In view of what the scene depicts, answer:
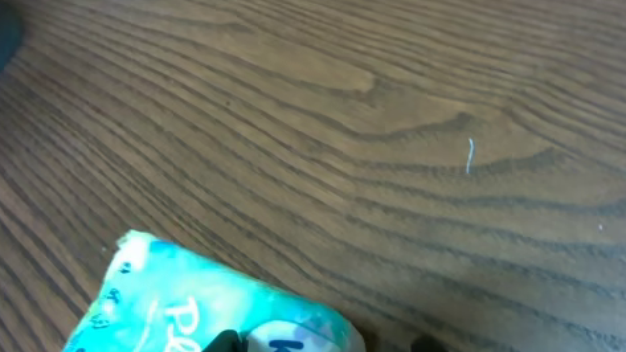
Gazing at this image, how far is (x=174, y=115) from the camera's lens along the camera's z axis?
19.1 centimetres

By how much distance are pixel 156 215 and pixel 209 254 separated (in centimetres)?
3.1

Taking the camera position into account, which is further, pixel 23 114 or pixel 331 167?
pixel 23 114

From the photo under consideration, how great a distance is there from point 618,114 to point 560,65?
0.086ft

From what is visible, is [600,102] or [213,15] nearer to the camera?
[600,102]

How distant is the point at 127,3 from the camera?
0.829 ft

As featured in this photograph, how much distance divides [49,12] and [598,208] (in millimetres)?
309

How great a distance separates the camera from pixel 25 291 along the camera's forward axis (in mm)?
166

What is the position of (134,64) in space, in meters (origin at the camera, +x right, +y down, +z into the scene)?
(-0.088, -0.055, 0.220)

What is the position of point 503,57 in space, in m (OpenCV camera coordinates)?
(0.069, -0.043, 0.153)

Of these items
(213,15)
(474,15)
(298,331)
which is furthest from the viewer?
(213,15)

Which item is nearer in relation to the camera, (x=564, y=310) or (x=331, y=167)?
(x=564, y=310)

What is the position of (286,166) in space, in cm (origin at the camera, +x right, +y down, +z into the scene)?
(-0.9, -0.3, 15.8)

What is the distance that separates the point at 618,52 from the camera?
0.14m

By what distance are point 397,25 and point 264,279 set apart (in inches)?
4.50

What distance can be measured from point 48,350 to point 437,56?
0.17 m

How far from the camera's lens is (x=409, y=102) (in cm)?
15.6

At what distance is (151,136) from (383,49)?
104 mm

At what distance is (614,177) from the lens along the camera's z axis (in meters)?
0.12

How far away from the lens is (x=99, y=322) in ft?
0.37

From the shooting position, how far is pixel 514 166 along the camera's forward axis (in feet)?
0.43

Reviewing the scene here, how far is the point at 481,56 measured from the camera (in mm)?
156

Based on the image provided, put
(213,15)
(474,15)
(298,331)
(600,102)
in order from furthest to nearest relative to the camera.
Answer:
(213,15)
(474,15)
(600,102)
(298,331)
